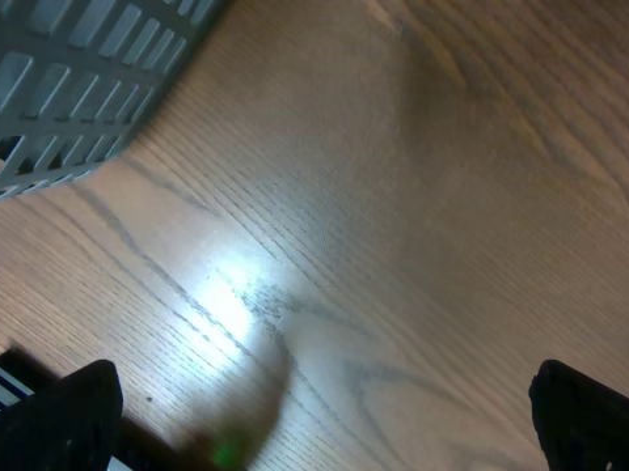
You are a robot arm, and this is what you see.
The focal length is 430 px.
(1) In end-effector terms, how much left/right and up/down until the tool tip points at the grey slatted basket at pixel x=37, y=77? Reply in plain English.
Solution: The lateral and vertical move bringing the gripper in line with the grey slatted basket is 0.112 m left and 0.055 m up.
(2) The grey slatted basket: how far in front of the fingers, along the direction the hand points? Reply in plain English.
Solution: Depth-wise, along the approach, the grey slatted basket lies in front of the fingers by 0.106 m.
